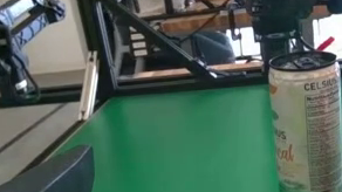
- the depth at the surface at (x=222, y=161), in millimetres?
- 498 millimetres
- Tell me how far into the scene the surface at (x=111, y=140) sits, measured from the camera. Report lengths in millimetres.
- 628 millimetres
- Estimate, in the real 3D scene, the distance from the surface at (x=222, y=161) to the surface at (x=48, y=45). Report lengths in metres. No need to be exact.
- 4.15 metres
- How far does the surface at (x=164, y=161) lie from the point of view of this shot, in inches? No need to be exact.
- 21 inches
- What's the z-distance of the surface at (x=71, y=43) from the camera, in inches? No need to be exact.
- 169 inches
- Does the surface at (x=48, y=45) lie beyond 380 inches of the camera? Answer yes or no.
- no
